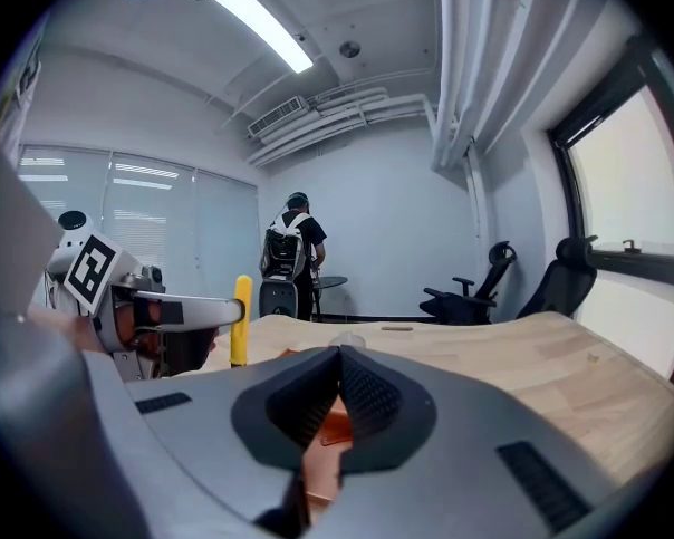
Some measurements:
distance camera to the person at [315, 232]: 1.36 m.
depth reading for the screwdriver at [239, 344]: 0.16 m.
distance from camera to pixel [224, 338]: 0.61 m.
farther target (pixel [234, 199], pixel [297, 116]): Pixel [234, 199].
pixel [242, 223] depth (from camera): 2.36 m.
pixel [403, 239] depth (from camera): 2.03 m.
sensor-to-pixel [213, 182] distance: 1.87 m.
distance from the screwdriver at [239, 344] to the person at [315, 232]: 1.27 m.
